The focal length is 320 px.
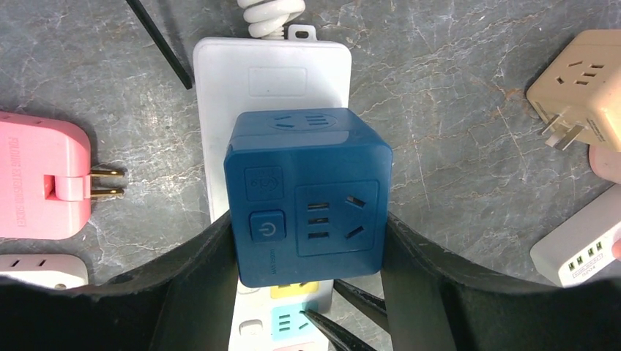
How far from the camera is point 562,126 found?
230 millimetres

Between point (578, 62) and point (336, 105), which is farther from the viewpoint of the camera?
point (578, 62)

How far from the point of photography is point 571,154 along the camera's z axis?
27.7 cm

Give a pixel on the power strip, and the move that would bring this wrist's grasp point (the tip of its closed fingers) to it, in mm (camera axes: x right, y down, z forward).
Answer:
(220, 110), offset (-44, -51, 4)

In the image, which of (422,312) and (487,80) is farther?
(487,80)

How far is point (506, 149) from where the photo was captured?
255 millimetres

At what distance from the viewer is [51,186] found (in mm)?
167

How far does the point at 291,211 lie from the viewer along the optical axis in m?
0.11

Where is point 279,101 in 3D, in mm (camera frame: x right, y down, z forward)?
(-18, -37, 157)

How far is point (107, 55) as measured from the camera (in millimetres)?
160

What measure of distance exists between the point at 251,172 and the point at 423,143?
6.38 inches

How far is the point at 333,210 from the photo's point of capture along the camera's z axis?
11.7 centimetres

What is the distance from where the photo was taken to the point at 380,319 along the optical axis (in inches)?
8.30

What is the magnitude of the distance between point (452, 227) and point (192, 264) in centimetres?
24.4

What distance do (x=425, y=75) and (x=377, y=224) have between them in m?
0.13

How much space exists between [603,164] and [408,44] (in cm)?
21.7

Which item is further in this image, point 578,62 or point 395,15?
point 578,62

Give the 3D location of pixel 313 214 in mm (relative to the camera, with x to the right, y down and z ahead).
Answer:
(-1, 14, 116)
